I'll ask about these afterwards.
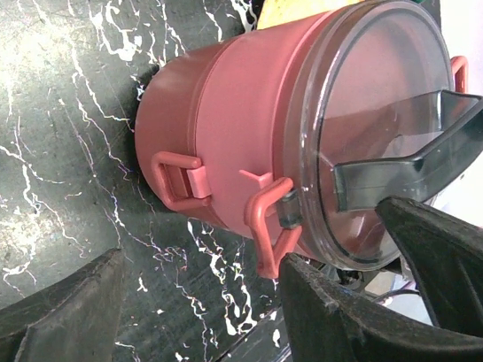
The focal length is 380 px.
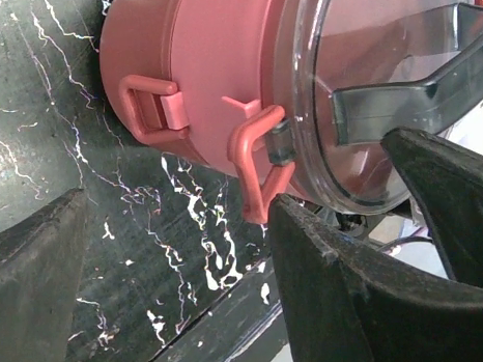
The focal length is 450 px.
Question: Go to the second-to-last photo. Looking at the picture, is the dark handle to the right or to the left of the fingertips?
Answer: Right.

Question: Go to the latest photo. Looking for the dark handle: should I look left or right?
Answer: Right.

